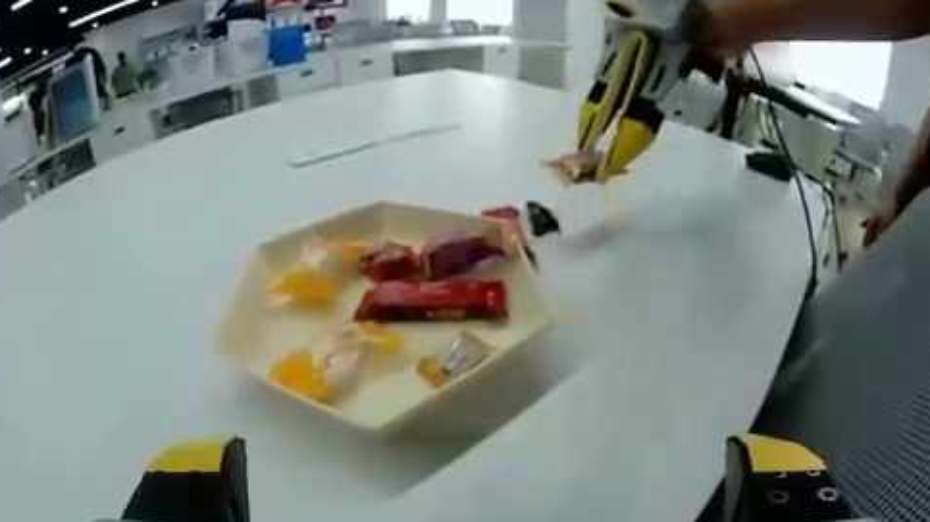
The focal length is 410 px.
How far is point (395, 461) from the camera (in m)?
0.184
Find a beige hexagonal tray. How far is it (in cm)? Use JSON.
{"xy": [258, 330], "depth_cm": 23.5}
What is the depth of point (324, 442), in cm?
19.0
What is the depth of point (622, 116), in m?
0.311
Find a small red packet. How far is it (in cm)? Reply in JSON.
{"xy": [395, 301], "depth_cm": 25.7}
